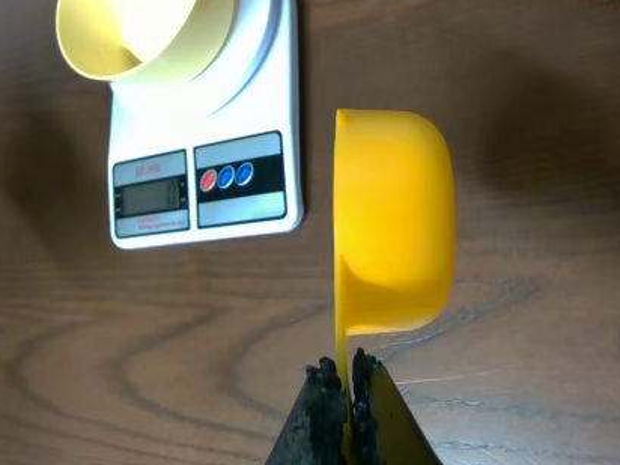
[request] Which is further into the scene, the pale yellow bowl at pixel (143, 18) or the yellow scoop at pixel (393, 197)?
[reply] pale yellow bowl
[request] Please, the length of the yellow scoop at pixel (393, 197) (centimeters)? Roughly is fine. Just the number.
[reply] 5
